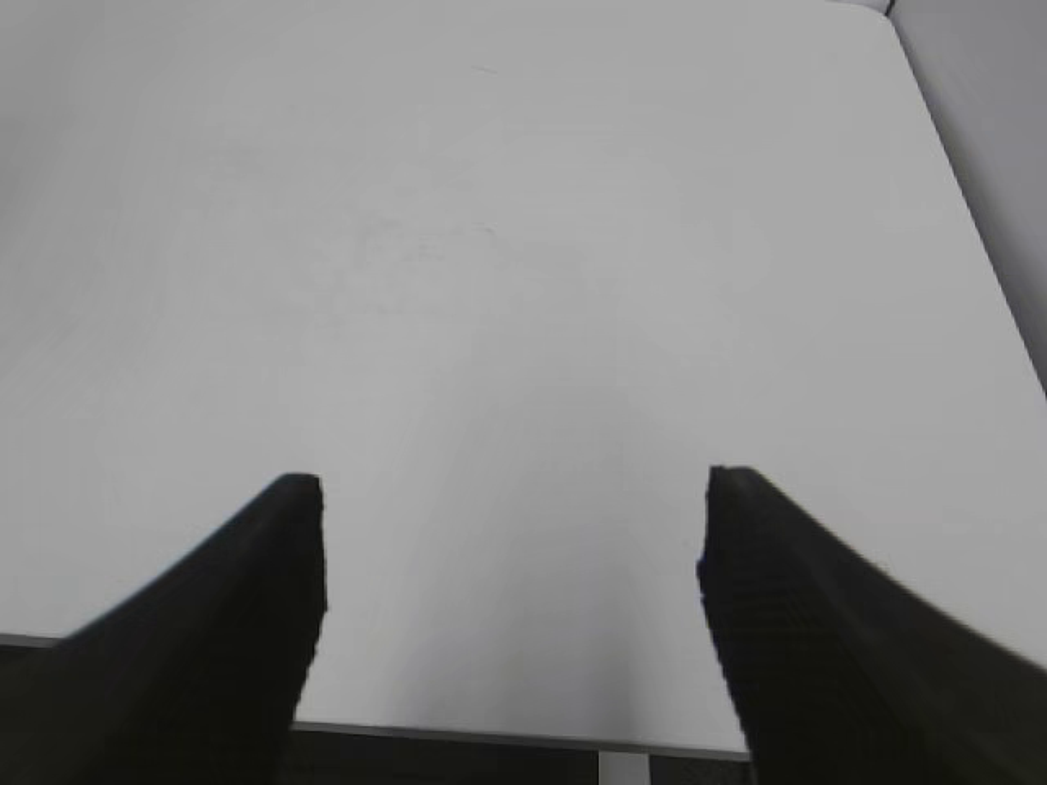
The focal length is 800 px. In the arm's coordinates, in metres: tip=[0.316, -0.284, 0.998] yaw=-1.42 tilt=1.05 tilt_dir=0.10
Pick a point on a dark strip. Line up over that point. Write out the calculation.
Dark strip: pixel (493, 761)
Going straight down, the gripper lands at: (456, 782)
Gap right in the image ≈ 0.015 m
Gap up in the image ≈ 0.011 m
Image right, in the arm's axes = (cos(yaw), sin(yaw)) = (cos(-1.42), sin(-1.42)) = (0.150, -0.989)
Image up, in the arm's axes = (-sin(yaw), cos(yaw)) = (0.989, 0.150)
Move = gap right × image right + gap up × image up = 0.015 × (0.150, -0.989) + 0.011 × (0.989, 0.150) = (0.013, -0.013) m
Goal = tip + move = (0.316, -0.284) + (0.013, -0.013) = (0.329, -0.297) m
Length of the move = √(0.013² + (-0.013)²) = 0.018 m
Lined up already (within 0.02 m)? 0.018 < 0.02, so yes
